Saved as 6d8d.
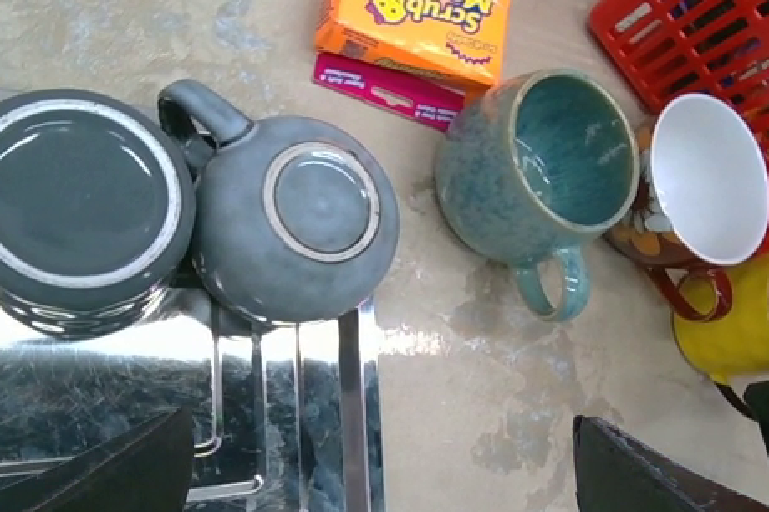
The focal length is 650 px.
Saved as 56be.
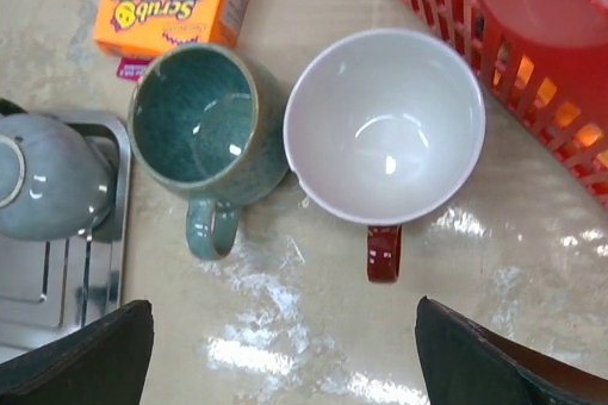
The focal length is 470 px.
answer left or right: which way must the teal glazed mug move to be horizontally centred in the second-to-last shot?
left

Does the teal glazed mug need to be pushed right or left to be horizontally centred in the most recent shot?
right

